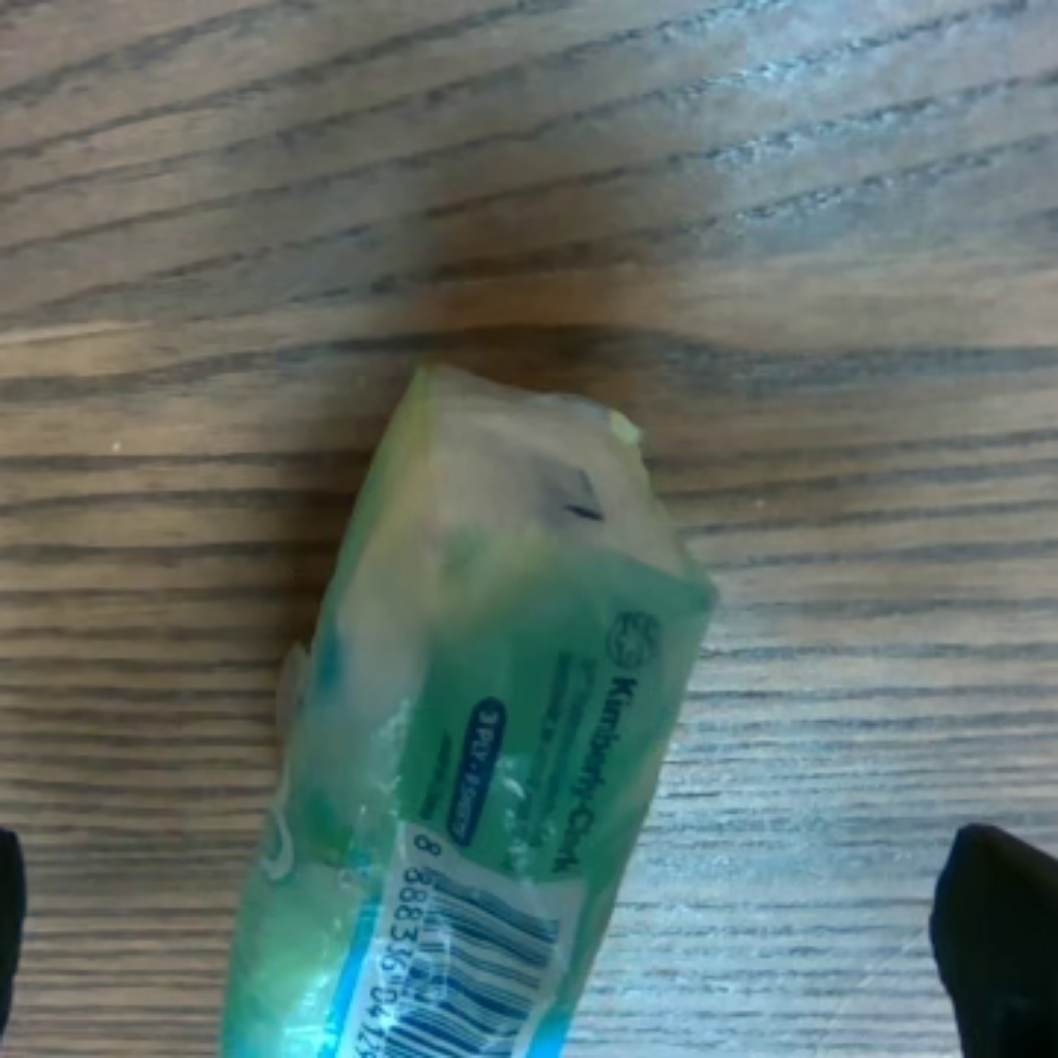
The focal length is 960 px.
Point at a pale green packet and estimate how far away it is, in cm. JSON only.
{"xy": [518, 598], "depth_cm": 6.6}
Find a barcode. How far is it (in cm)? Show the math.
Location: (468, 953)
Edge pixels: (372, 939), (551, 996)
Span in the image = sqrt((551 - 372)^2 + (996 - 939)^2) = 188 px
True span: about 1.6 cm
Distance = focal length * true span / span in the image = 960 * 1.6 / 188 = 8.2 cm
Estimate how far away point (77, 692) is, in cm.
13.2
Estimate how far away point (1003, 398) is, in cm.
10.6
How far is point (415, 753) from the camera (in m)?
0.070
